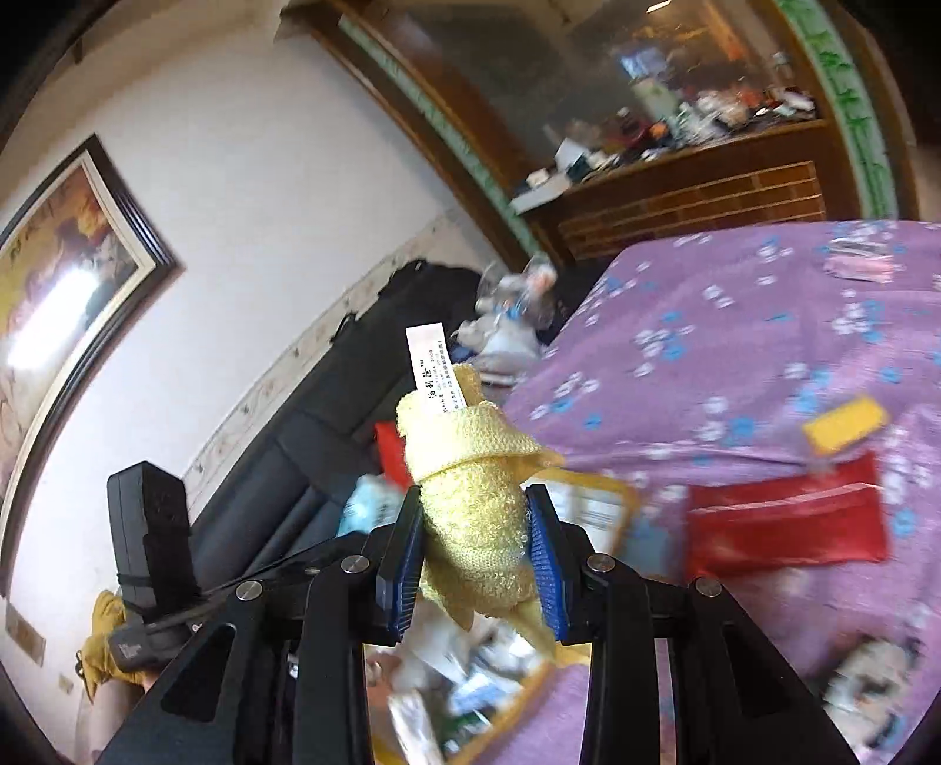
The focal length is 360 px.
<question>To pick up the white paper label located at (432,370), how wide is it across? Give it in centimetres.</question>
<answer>1.4 cm</answer>
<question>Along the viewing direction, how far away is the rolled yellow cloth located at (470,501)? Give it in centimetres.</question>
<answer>10.4 cm</answer>
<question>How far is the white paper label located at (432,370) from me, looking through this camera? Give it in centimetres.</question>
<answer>12.7 cm</answer>
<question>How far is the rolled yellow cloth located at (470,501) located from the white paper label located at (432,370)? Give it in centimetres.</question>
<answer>4.8 cm</answer>
